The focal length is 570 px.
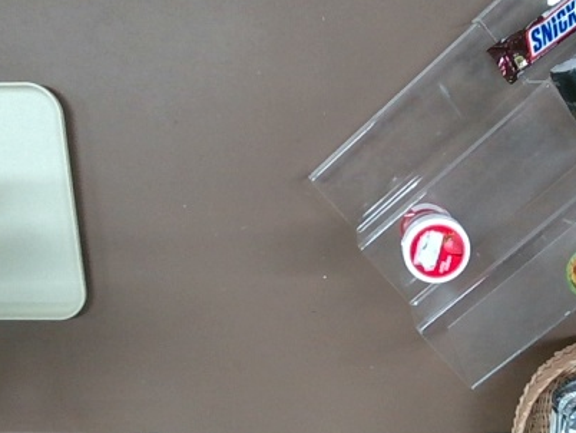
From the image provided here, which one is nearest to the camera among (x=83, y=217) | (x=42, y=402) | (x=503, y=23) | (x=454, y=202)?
(x=503, y=23)

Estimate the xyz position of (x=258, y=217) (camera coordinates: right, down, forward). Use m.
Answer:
(-0.031, 0.001, 0.624)

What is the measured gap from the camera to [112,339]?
68.0 centimetres

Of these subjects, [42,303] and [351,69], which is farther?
[42,303]

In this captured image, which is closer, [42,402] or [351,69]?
[351,69]

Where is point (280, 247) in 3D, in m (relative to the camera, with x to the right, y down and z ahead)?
(-0.008, 0.034, 0.626)

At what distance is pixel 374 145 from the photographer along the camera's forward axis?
587 millimetres

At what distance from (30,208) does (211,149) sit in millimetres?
209

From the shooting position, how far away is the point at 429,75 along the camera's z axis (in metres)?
0.560

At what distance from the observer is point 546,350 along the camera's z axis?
616 mm

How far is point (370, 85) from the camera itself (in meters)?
0.577

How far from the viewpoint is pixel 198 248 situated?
64.1 centimetres

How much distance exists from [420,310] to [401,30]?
0.291 m

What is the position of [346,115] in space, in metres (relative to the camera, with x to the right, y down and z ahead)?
(0.060, -0.104, 0.588)

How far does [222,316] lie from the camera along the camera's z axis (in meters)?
0.654

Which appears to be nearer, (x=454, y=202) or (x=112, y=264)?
(x=454, y=202)

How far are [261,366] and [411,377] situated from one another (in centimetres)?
17.5

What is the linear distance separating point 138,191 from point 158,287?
0.109m

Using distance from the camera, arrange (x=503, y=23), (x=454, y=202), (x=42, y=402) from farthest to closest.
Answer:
1. (x=42, y=402)
2. (x=454, y=202)
3. (x=503, y=23)

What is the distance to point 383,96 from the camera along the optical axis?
0.577 m

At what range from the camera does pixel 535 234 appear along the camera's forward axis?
1.895 feet

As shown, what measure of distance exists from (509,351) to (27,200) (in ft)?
1.739

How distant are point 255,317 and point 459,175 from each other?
274mm
